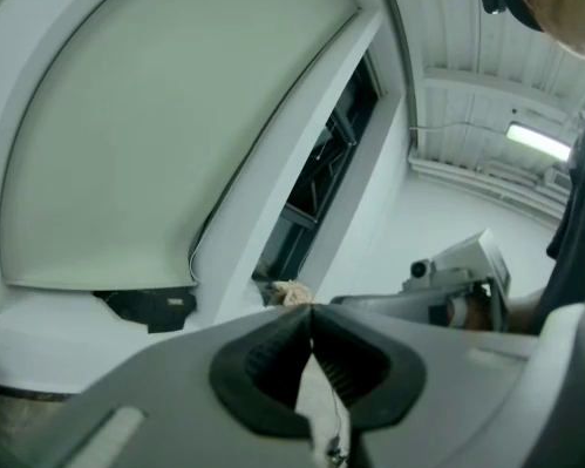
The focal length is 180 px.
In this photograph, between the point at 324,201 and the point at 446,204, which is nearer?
the point at 324,201

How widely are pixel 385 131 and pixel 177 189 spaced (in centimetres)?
149.5

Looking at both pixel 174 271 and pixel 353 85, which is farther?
pixel 353 85

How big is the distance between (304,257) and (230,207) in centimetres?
80.3

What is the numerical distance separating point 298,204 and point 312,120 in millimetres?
903

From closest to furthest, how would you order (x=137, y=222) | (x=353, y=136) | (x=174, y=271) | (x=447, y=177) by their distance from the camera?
(x=137, y=222), (x=174, y=271), (x=353, y=136), (x=447, y=177)

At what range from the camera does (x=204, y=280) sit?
74.2 centimetres

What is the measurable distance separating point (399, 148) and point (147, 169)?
203.8 centimetres

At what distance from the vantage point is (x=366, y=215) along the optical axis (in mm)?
1431

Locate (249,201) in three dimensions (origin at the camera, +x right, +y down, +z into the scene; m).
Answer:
(-0.171, -0.127, 0.673)

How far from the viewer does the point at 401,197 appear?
2.28 meters

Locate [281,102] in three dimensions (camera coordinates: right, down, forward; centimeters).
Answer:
(-5.4, -58.7, 66.9)

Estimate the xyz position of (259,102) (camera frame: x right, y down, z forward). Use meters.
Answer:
(-0.138, -0.520, 0.590)

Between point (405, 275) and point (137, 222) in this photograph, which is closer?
point (137, 222)

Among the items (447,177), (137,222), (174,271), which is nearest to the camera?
(137,222)

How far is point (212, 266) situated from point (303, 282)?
0.80m

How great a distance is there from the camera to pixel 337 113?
1011 millimetres

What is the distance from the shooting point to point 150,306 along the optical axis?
1.736 feet

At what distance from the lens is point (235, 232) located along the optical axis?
2.232 ft

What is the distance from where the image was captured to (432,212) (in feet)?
6.65

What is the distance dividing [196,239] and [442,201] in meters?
2.85

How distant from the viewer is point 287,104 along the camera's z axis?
68.6 cm

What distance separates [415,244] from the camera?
6.868 ft
